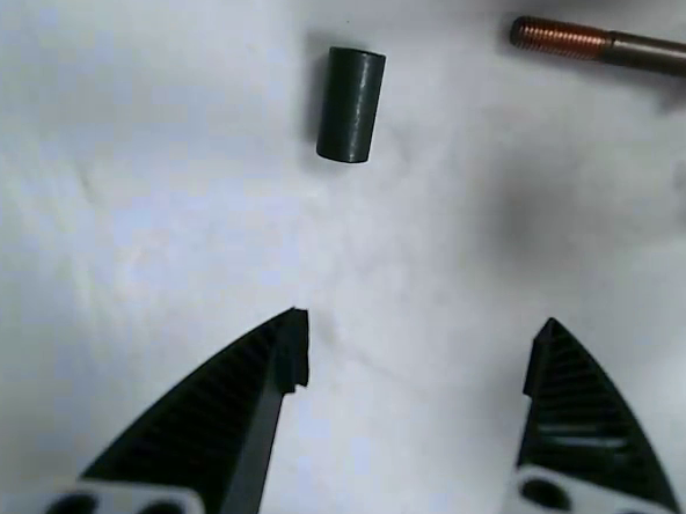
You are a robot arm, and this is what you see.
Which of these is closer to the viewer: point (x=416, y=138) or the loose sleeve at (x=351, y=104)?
the loose sleeve at (x=351, y=104)
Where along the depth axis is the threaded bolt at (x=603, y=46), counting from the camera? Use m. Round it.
roughly 0.16 meters
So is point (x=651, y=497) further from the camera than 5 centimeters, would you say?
yep
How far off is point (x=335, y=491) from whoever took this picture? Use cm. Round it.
roughly 25 centimeters
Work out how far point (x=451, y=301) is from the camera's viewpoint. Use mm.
roughly 212 millimeters
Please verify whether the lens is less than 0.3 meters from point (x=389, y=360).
yep
